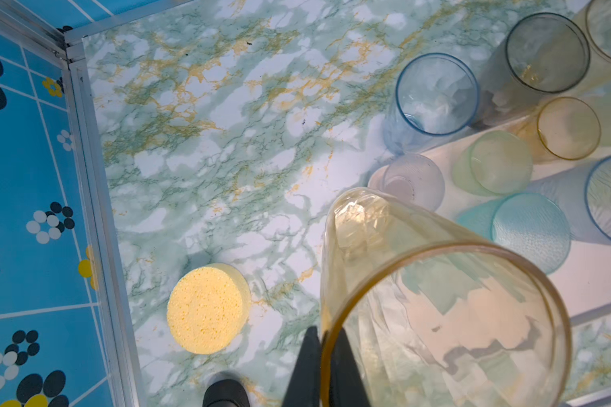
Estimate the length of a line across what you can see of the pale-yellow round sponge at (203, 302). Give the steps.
Actual size ≈ 10.3 cm
Edges: (178, 281), (238, 332)
Size in the image = √((238 − 178)² + (332 − 281)²) = 79 px
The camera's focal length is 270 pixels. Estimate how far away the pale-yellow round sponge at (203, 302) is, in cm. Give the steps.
Depth = focal length × actual size ÷ size in the image = 270 × 10.3 ÷ 79 = 35.2 cm
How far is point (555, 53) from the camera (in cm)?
29.8
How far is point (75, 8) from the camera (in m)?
0.448
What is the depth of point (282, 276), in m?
0.392
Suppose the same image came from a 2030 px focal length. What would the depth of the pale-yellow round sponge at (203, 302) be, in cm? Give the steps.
Depth = focal length × actual size ÷ size in the image = 2030 × 10.3 ÷ 79 = 264.7 cm
